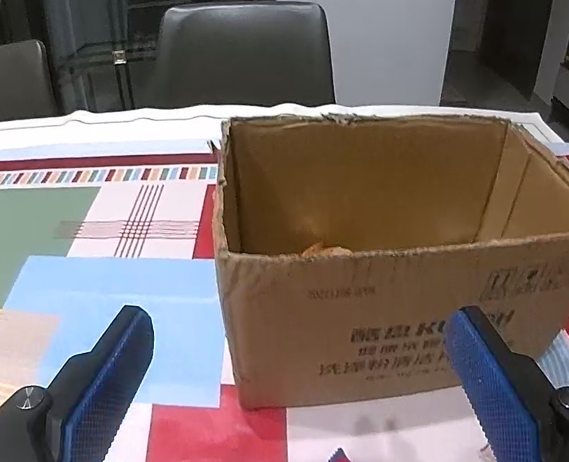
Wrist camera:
How far is it from the spot at pixel (155, 38) over to the spot at pixel (17, 369)? [inches] Number only.
55

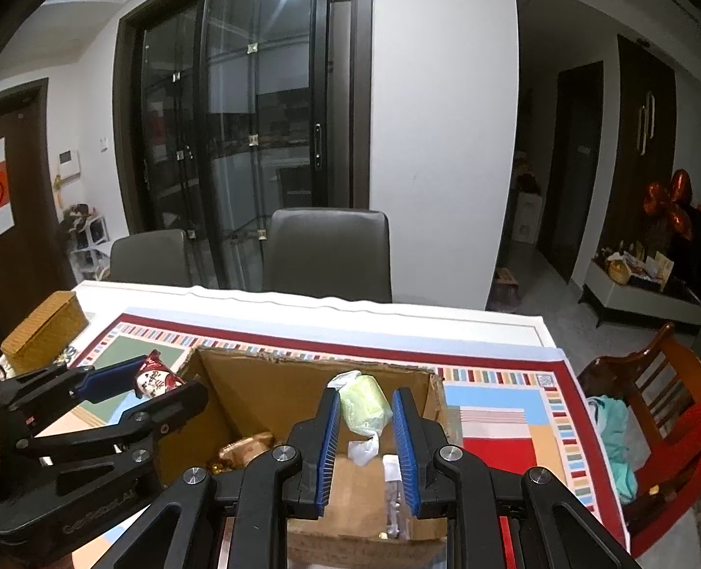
How far is it from the spot at pixel (320, 306) over to the spot at pixel (435, 403)? [inches] Number only.
16

